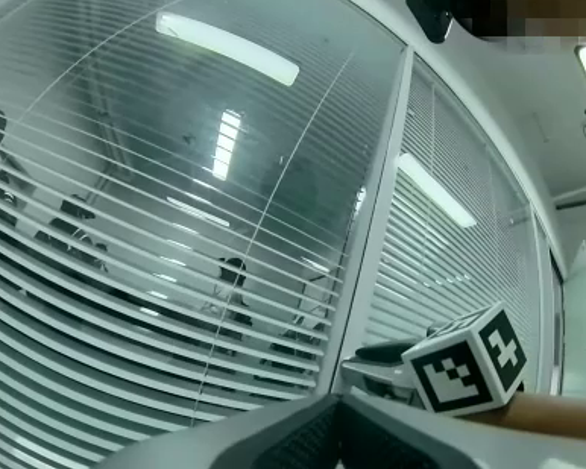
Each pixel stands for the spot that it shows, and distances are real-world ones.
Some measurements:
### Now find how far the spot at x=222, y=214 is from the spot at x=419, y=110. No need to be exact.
Approximately 687 mm.

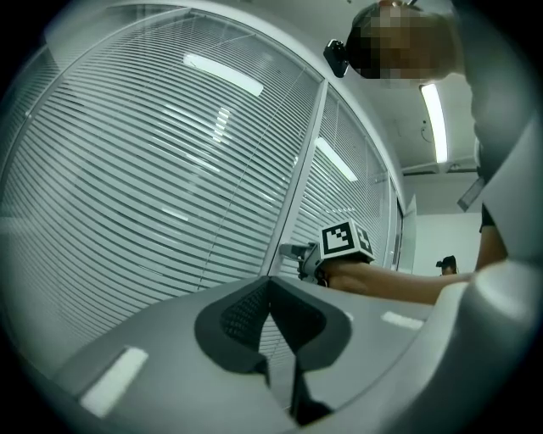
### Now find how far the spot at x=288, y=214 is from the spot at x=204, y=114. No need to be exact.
Approximately 377 mm.

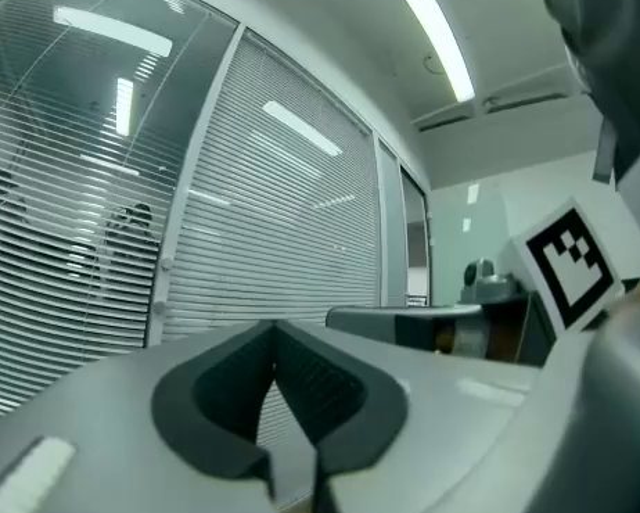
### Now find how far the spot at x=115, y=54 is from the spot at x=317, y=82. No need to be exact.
Approximately 993 mm.

